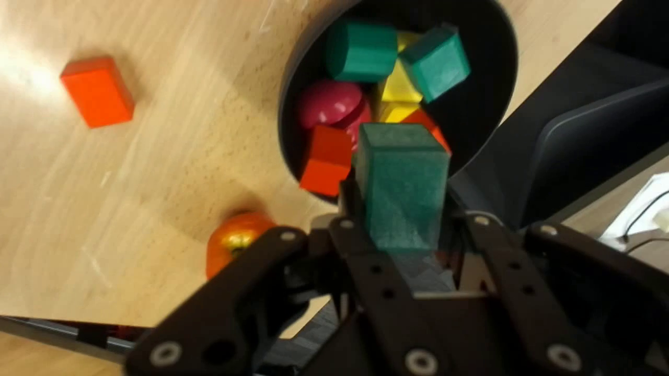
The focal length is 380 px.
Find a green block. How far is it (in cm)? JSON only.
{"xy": [404, 180], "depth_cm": 14.0}
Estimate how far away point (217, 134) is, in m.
0.304
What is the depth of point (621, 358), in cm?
7.7
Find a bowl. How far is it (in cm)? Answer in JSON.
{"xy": [485, 112], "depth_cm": 29.1}
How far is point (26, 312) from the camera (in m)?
0.365
